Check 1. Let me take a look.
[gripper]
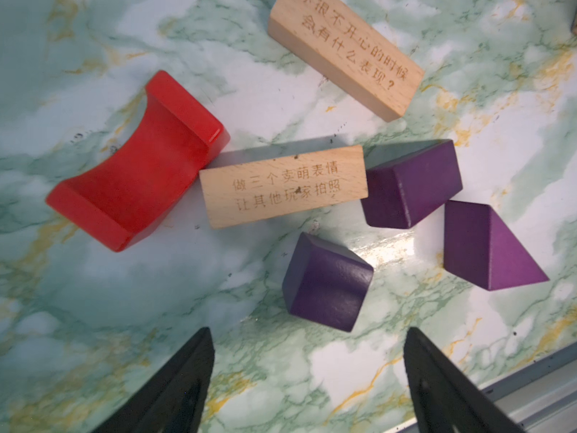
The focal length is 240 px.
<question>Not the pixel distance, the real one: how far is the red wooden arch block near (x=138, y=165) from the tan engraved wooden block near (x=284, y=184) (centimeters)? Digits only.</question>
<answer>6.1</answer>
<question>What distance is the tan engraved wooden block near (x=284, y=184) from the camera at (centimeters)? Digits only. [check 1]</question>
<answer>11.3</answer>
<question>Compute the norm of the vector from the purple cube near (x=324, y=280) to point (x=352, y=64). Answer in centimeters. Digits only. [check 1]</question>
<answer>9.5</answer>
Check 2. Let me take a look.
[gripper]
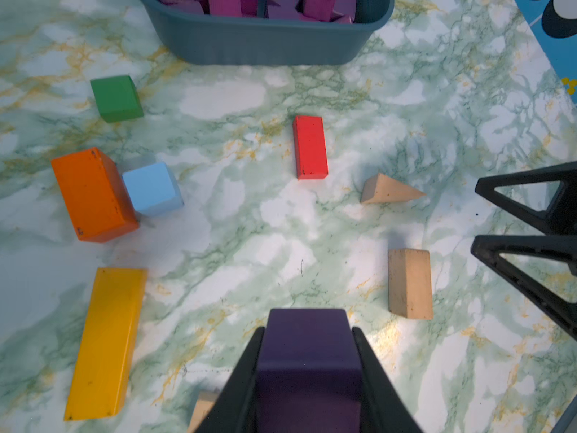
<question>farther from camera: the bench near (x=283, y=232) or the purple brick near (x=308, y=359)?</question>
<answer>bench</answer>
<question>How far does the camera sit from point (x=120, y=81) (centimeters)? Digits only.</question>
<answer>21.3</answer>
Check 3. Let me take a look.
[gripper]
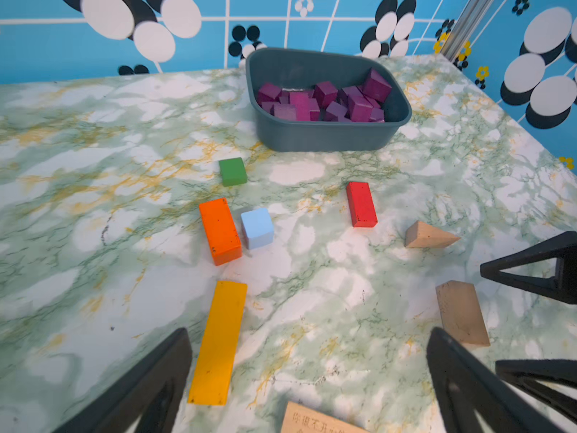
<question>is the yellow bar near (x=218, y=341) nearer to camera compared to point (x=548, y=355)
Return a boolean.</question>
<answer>true</answer>
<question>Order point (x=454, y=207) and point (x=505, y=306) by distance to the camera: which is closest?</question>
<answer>point (x=505, y=306)</answer>
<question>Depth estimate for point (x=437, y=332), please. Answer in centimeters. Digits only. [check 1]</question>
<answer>15.1</answer>
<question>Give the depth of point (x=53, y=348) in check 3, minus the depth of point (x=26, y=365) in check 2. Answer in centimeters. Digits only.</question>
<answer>3.4</answer>
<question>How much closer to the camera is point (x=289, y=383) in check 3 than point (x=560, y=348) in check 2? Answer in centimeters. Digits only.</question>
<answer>5.5</answer>
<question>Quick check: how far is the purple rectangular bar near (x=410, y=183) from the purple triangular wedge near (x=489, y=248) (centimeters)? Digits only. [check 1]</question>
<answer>5.2</answer>
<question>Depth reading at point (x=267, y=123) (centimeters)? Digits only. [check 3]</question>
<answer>30.6</answer>
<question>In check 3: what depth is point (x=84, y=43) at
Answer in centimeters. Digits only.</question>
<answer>34.8</answer>
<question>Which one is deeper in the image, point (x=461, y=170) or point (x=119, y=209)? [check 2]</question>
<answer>point (x=461, y=170)</answer>
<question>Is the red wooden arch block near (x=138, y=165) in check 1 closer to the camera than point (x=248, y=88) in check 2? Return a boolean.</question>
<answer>true</answer>
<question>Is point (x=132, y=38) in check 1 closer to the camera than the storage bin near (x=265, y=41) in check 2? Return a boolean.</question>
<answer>true</answer>
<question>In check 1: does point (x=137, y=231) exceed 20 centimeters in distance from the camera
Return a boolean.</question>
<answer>false</answer>
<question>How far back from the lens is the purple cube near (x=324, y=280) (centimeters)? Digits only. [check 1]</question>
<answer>11.2</answer>
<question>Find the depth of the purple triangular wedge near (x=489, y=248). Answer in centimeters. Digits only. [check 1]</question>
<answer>11.7</answer>
